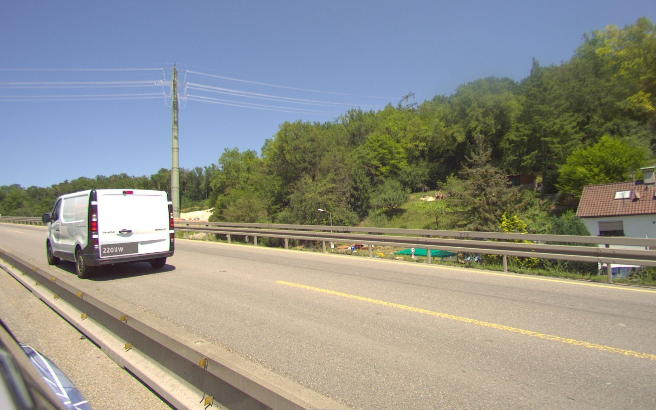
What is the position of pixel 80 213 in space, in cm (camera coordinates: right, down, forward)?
(-542, 20, 763)

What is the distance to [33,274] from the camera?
6480 mm

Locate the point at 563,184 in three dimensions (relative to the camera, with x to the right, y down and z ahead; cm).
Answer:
(2894, -228, 4098)

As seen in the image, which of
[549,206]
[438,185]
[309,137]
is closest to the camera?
[549,206]

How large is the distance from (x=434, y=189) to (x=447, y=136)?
33.4 ft

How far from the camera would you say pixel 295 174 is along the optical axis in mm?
79113

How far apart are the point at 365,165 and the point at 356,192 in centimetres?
956

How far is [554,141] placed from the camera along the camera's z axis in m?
44.3

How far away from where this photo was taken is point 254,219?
212ft

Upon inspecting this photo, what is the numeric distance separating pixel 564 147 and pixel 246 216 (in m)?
50.3

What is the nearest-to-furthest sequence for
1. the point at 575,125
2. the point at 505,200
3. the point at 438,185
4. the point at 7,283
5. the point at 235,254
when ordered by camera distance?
the point at 7,283 < the point at 235,254 < the point at 505,200 < the point at 575,125 < the point at 438,185

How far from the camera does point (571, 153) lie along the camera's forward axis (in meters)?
43.9

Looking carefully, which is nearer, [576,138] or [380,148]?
[576,138]

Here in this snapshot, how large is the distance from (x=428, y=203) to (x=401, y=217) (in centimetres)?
608

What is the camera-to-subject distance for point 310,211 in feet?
188

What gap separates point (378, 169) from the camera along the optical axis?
6981cm

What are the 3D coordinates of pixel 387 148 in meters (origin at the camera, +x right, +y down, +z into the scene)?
(13.74, -11.44, 72.81)

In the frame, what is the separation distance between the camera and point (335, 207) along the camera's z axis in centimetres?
5914

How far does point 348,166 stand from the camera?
67634 mm

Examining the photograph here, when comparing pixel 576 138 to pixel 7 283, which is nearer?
pixel 7 283

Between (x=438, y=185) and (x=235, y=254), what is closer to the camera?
(x=235, y=254)

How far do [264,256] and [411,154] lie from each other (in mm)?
68544

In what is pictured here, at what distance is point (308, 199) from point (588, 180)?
131 ft
